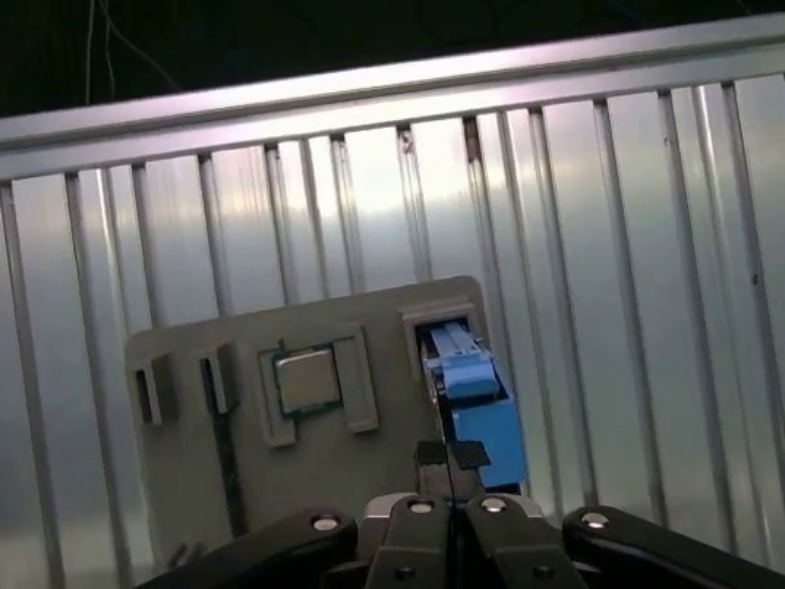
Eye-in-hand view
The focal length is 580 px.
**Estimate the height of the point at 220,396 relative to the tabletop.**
3.1 centimeters.

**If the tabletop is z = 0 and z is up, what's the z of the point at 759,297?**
0.0 centimeters.

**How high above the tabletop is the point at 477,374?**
16.0 centimeters.

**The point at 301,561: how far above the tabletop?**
24.6 centimeters.

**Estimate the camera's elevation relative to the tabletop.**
34.8 centimeters.

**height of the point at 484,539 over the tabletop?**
24.6 centimeters.

